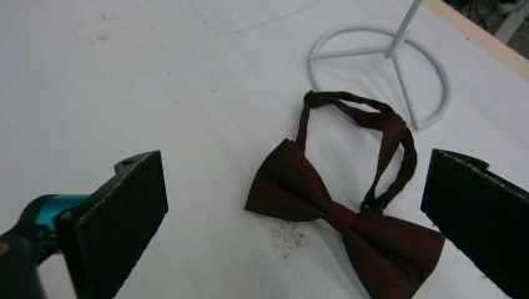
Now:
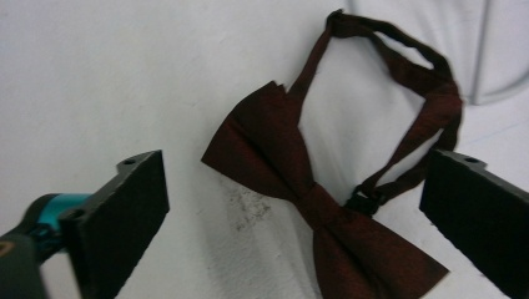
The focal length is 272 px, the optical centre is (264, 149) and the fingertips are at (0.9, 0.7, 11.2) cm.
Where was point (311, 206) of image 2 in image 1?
[336, 214]
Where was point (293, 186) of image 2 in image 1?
[319, 203]
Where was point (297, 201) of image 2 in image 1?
[324, 215]
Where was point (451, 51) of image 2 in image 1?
[389, 101]
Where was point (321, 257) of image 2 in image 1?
[355, 254]
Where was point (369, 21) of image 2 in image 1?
[331, 94]
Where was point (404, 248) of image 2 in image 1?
[410, 227]
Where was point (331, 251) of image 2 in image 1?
[360, 245]
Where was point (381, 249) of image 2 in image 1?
[395, 232]
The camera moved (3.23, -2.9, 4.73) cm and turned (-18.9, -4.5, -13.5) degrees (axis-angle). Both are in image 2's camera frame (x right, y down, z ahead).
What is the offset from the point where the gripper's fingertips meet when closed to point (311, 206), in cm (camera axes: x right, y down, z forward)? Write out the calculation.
In image 1: (336, 214)
Lens distortion: small
Without the rotation = (336, 214) rotated by (18.9, 4.5, 13.5) degrees = (350, 142)
Disparity in y = 142 − 206 = -64 px
Pixels from centre = 142 − 149 = -7 px
Depth = (focal length × move down − pixels from centre × move ahead) / disparity = (272 × (-2.9) − (-7) × 4.73) / (-64) = (-788.8 − (-33.11)) / (-64) = -755.69 / (-64) = 11.8 cm
Right of the camera = (x − centre x) × depth / focal length = (311 − 264) × 11.8 / 272 = 2.0 cm
Down from the camera = (y − centre y) × depth / focal length = (206 − 149) × 11.8 / 272 = 2.5 cm
From the fingertips = (right, down, depth) − fingertips = (2.0, 2.5, 11.8) − (0.9, 0.7, 11.2) = (1.1, 1.8, 0.6) cm
Is that point where the fingertips would close? no
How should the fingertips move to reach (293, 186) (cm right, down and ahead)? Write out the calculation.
In image 1: (319, 203)
Lens distortion: small
Without the rotation = (319, 203) rotated by (18.9, 4.5, 13.5) degrees = (337, 127)
Disparity in y = 127 − 186 = -59 px
Pixels from centre = 127 − 149 = -22 px
Depth = (focal length × move down − pixels from centre × move ahead) / disparity = (272 × (-2.9) − (-22) × 4.73) / (-59) = (-788.8 − (-104.06)) / (-59) = -684.74 / (-59) = 11.6 cm
Right of the camera = (x − centre x) × depth / focal length = (293 − 264) × 11.6 / 272 = 1.2 cm
Down from the camera = (y − centre y) × depth / focal length = (186 − 149) × 11.6 / 272 = 1.6 cm
From the fingertips = (right, down, depth) − fingertips = (1.2, 1.6, 11.6) − (0.9, 0.7, 11.2) = (0.3, 0.9, 0.4) cm
Is that point where the fingertips would close? yes
